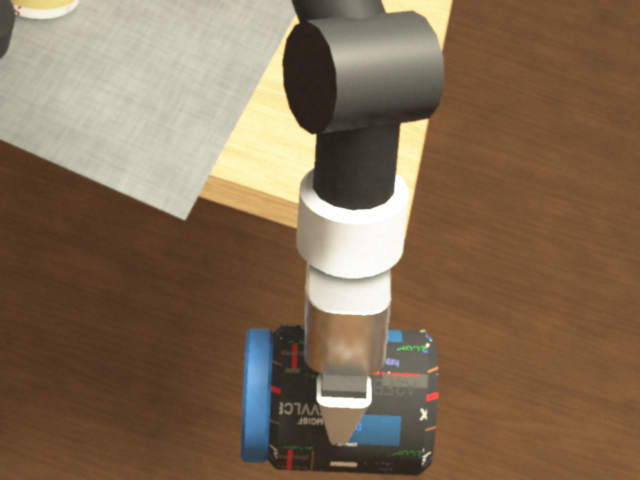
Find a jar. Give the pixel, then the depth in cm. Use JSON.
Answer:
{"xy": [299, 421], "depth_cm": 117.0}

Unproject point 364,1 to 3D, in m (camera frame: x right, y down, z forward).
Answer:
(0.022, -0.118, 1.074)

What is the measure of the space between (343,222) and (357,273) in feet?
0.110

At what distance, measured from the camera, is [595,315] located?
2606 millimetres

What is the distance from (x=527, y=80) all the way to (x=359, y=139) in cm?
181.9

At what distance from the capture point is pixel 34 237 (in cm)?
243.9

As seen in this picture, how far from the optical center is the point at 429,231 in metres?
2.624

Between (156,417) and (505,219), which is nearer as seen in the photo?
(156,417)

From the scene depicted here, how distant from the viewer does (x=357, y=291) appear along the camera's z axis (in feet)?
3.662

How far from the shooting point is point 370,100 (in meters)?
1.053

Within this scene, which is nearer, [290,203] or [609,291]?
[290,203]

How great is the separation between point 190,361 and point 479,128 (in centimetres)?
59.5

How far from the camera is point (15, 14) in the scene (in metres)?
1.656

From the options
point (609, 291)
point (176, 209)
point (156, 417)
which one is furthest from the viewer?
point (609, 291)

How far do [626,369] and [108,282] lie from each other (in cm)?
62.1

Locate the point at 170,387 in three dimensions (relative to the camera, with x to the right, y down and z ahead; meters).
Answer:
(-0.162, 0.159, 2.347)

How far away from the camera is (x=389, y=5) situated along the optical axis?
6.038 feet

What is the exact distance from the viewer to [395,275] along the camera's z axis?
2557mm
